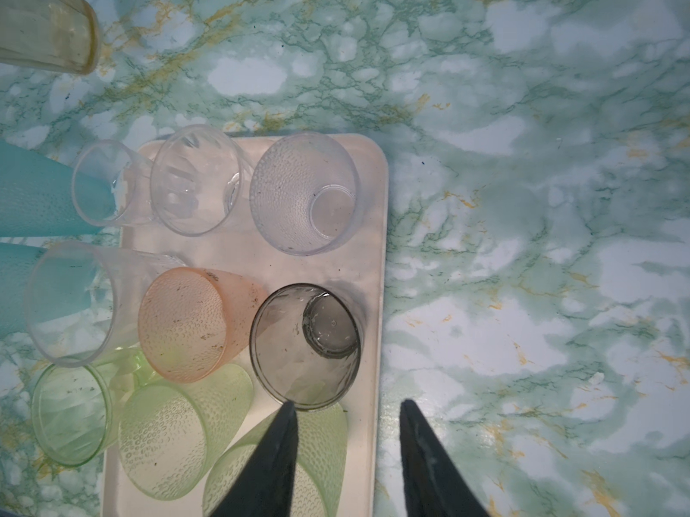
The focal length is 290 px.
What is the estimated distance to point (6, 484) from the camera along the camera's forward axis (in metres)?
0.342

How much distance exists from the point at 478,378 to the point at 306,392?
136mm

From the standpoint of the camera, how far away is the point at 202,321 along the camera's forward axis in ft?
0.840

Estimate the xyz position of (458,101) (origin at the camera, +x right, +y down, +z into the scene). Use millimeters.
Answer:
(95, -123, 239)

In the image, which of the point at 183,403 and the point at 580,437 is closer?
the point at 183,403

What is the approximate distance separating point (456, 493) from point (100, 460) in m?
0.409

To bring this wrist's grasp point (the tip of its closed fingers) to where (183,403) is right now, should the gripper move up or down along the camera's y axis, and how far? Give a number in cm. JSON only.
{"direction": "down", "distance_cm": 4.3}

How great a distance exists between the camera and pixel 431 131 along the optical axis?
243 millimetres

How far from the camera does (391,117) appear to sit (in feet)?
0.823

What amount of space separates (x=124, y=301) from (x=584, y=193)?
34.2cm

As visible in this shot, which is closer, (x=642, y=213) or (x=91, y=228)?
(x=642, y=213)

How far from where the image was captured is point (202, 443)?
0.636 feet

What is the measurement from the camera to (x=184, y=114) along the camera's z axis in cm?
29.8

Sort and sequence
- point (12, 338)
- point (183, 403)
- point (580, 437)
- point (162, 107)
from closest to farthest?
1. point (183, 403)
2. point (580, 437)
3. point (162, 107)
4. point (12, 338)

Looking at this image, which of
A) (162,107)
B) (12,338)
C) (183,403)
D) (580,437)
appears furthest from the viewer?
(12,338)

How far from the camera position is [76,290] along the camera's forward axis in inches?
9.36

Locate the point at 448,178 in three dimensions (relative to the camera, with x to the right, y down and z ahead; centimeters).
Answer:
(8.7, -6.3, 24.0)

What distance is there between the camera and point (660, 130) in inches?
8.17

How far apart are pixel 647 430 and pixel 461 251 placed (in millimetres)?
173

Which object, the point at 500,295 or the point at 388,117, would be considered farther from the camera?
the point at 388,117

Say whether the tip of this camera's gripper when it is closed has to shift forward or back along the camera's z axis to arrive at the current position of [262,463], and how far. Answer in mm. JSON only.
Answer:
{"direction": "back", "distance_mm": 30}

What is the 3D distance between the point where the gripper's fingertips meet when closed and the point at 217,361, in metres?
0.127

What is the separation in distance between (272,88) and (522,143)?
227mm

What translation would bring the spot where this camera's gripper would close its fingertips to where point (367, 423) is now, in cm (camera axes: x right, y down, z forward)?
(1.9, 8.2, 15.3)

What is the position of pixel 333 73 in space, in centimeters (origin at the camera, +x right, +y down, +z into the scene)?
(-1.0, -16.0, 26.3)

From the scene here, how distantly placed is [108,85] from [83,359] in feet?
0.937

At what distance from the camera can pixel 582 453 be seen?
21.7 cm
